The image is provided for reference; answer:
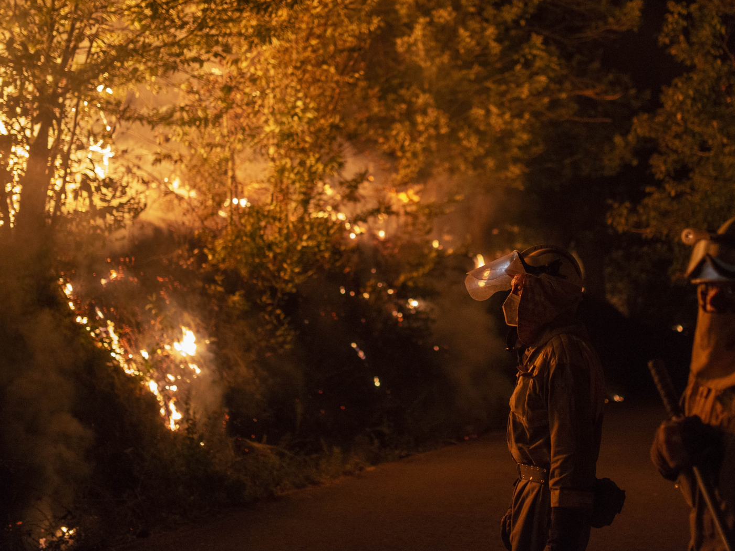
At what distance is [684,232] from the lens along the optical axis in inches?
105

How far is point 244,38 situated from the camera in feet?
29.5

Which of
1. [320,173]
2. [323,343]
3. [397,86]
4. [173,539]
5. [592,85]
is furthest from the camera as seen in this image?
[592,85]

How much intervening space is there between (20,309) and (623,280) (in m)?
39.0

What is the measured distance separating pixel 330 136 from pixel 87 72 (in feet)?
11.0

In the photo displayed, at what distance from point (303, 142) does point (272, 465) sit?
389 cm

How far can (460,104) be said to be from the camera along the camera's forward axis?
1564cm

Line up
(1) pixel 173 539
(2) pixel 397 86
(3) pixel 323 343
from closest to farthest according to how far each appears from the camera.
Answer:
(1) pixel 173 539
(3) pixel 323 343
(2) pixel 397 86

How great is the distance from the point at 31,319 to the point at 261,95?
3.88m

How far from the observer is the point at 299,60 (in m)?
10.6

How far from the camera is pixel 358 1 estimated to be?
10.7 metres

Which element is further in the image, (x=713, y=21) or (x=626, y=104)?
(x=626, y=104)

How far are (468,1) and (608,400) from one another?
29.1 feet

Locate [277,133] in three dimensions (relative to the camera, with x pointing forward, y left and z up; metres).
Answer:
(9.74, 1.07, 1.68)

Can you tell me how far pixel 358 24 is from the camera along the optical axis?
36.2 ft

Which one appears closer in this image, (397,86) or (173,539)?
(173,539)

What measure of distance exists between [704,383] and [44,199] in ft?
23.3

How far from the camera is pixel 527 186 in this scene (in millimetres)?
21194

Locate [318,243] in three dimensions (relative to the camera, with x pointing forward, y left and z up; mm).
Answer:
(10043, 594, 385)

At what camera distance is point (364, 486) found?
28.2 feet

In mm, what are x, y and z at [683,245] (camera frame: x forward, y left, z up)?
(14000, -5494, 520)

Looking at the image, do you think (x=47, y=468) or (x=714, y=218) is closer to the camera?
(x=47, y=468)

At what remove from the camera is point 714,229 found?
42.1ft
